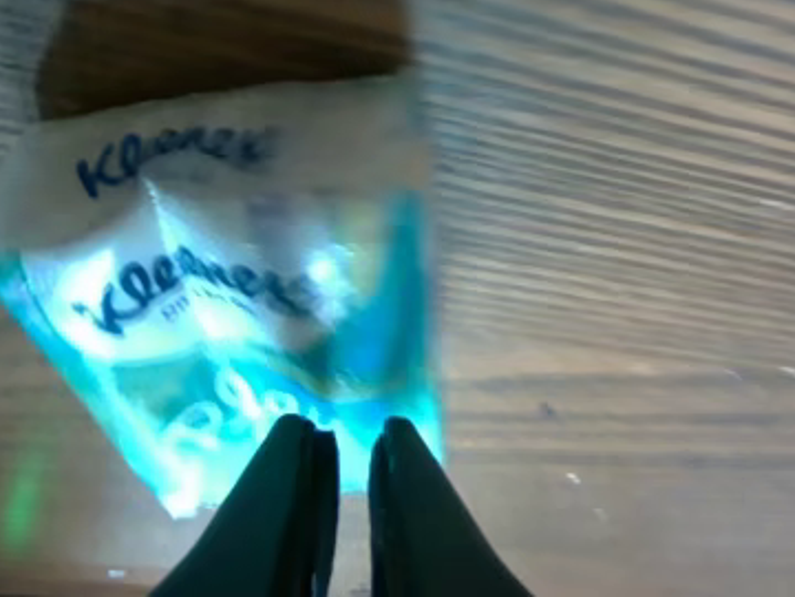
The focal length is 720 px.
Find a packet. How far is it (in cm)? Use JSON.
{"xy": [199, 250], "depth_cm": 8.0}
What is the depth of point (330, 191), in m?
0.076
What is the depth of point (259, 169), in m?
0.077
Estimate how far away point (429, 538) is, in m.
0.063
